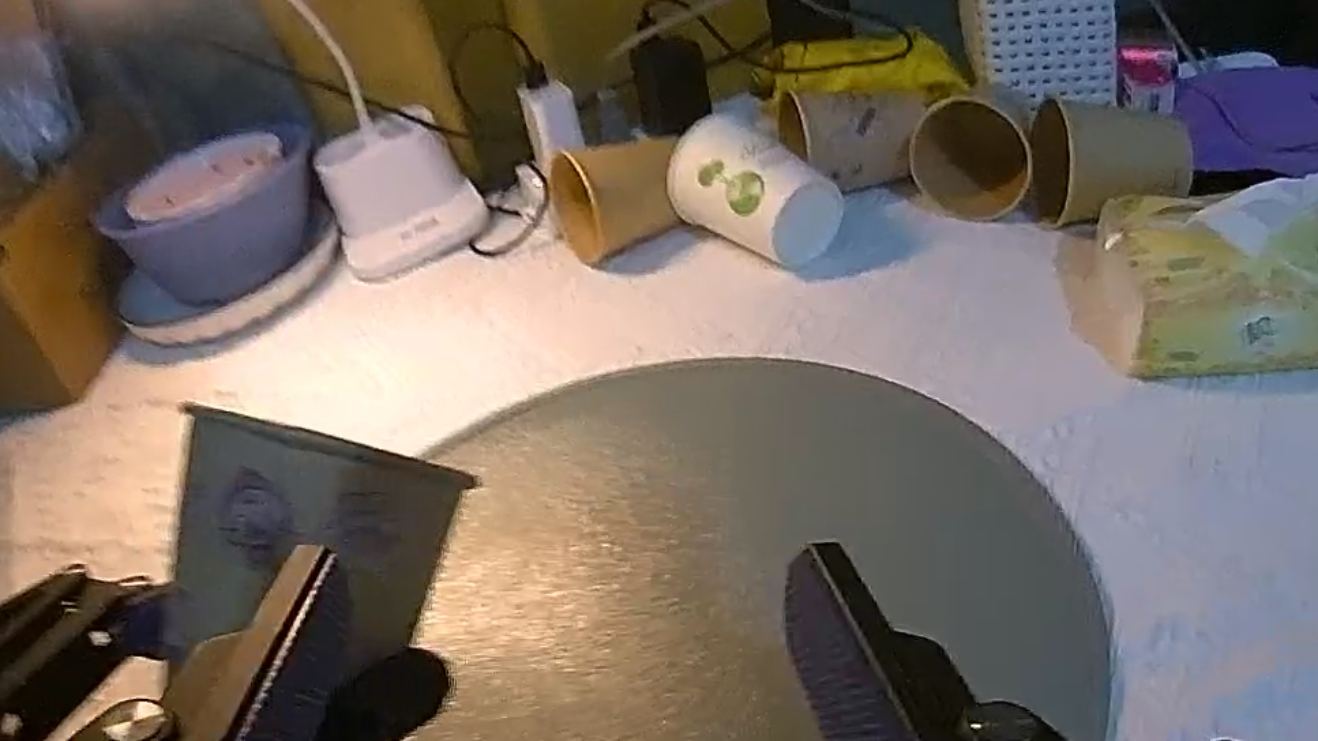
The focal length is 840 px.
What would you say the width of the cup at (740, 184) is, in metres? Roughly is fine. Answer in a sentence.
From the image, the width of the cup at (740, 184) is estimated at 0.06 metres.
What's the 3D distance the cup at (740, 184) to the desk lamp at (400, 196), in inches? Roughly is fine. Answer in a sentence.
The cup at (740, 184) and the desk lamp at (400, 196) are 10 inches apart.
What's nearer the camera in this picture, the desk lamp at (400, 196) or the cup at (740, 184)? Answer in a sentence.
Comparing the desk lamp at (400, 196) with the cup at (740, 184), the nearer to the camera is the cup.
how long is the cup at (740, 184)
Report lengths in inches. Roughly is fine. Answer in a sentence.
The physical length of the cup at (740, 184) comes to roughly 4 inches.
